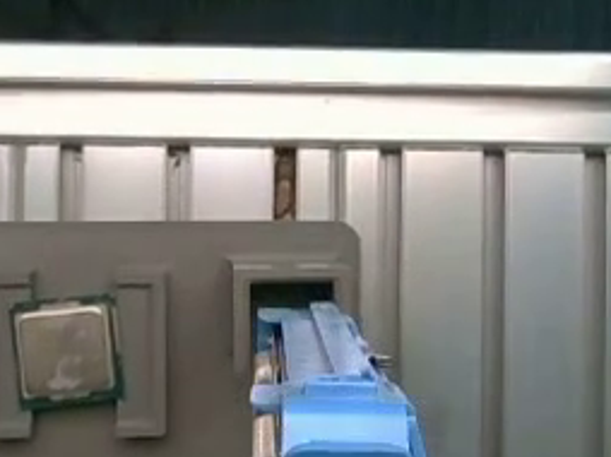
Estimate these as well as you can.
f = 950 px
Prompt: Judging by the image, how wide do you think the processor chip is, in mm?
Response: about 35 millimetres

